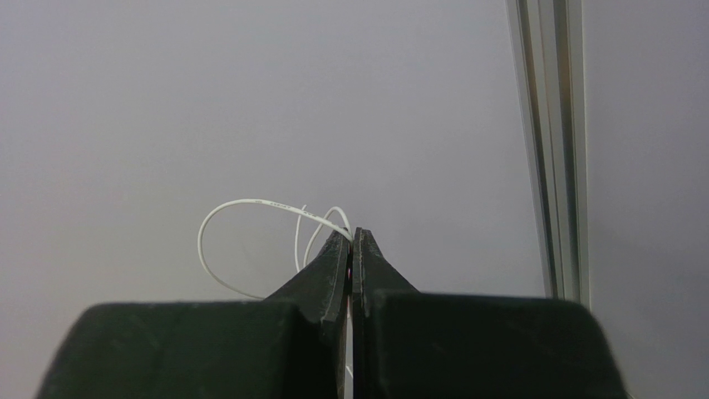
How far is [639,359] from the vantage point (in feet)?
1.139

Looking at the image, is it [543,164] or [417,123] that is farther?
[543,164]

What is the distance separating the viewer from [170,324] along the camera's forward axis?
0.033 m

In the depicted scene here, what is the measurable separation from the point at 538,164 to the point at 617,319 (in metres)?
0.185

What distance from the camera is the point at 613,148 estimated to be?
0.251m

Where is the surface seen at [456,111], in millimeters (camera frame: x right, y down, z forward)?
(75, -65, 265)

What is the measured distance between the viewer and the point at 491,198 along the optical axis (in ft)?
1.038

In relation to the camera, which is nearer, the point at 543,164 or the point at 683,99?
the point at 683,99

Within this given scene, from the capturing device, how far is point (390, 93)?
0.799 ft

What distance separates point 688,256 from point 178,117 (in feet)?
1.108

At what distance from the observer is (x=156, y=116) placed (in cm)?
20.6

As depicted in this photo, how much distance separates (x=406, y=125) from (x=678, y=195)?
6.87 inches

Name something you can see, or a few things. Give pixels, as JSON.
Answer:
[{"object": "white cable", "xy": [249, 202]}]

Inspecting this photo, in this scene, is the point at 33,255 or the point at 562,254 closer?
the point at 33,255

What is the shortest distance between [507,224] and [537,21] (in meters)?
0.176

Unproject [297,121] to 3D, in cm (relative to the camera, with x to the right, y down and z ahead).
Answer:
(-3.7, -5.1, 23.3)

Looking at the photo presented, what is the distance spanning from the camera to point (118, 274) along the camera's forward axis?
24.2 centimetres

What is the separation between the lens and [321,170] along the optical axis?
255 mm
